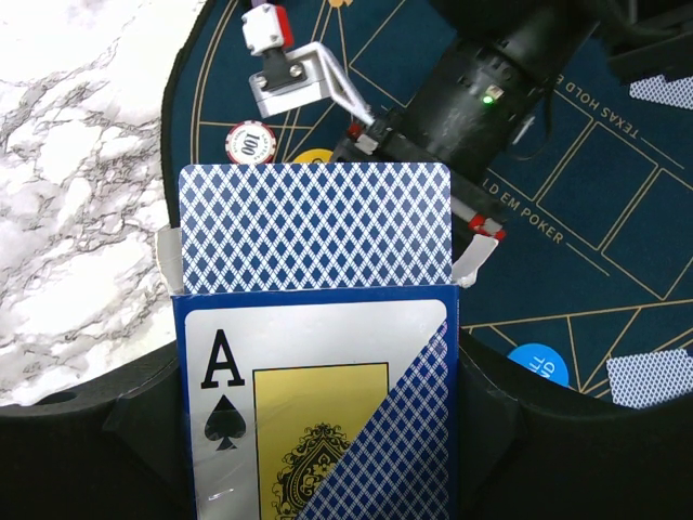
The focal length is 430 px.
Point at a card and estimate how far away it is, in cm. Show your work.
Position in the image: (289, 373)
Edges: (315, 291), (323, 481)
Size in the image = √((323 - 315)² + (481 - 291)²) = 190 px
Physical size ≈ 4.4 cm
Distance = focal length × physical size / size in the image = 430 × 4.4 / 190 = 10.0 cm
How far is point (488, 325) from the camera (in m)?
0.324
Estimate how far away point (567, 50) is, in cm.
20.3
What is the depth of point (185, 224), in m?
0.096
